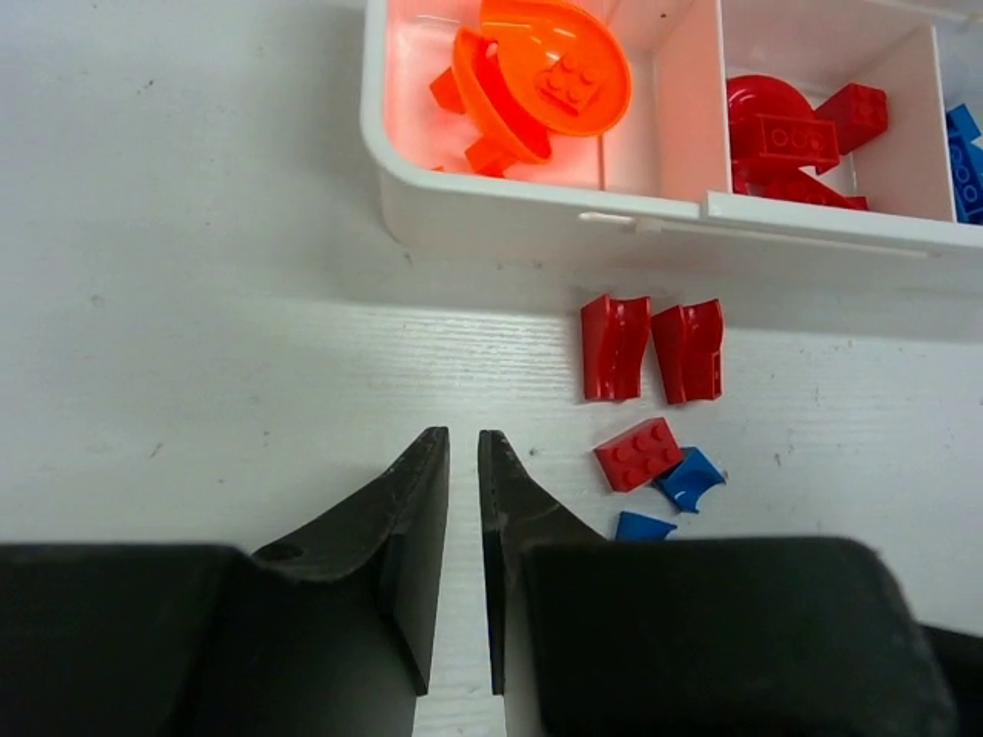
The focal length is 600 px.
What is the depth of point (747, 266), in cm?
19.9
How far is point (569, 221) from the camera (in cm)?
15.6
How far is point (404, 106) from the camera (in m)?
0.20
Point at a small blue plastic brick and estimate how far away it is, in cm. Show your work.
Location: (695, 476)
Endpoints: (673, 499), (708, 460)
Apparent size = √((708 - 673)² + (499 - 460)²) = 52 px
Real size ≈ 1.7 cm
Distance from the camera = focal length × real size / apparent size = 600 × 1.7 / 52 = 19.6 cm
